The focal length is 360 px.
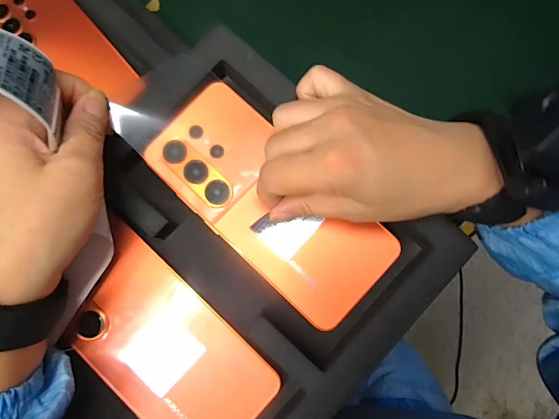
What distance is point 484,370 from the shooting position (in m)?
0.651

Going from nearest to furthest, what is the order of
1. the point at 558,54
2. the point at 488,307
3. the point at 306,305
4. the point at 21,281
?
the point at 21,281 < the point at 306,305 < the point at 558,54 < the point at 488,307

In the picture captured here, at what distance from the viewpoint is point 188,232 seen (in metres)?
0.247

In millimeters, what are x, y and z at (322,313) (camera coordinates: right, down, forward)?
(27, 66, 233)

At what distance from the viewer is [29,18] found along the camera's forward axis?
33.2 centimetres

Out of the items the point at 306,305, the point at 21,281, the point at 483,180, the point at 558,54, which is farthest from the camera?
the point at 558,54

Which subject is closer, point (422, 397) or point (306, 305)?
point (306, 305)

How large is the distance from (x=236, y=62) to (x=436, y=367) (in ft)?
3.435

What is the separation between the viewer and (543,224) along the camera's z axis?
199mm

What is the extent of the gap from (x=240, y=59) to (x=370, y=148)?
0.115 meters

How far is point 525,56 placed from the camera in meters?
0.409

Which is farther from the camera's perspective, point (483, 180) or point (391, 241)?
point (391, 241)

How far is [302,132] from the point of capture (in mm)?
201

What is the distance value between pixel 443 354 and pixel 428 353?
49 millimetres

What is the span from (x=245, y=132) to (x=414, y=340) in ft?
3.327

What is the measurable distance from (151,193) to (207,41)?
10.7cm

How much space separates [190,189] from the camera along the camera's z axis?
0.238m

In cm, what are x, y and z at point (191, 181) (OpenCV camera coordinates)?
(-5.8, -1.8, 23.9)

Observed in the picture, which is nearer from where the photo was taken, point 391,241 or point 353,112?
point 353,112

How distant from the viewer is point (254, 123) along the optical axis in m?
0.247

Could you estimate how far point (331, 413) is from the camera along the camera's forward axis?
0.215m

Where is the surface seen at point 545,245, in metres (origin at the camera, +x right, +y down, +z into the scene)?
(0.146, 0.020, 0.205)
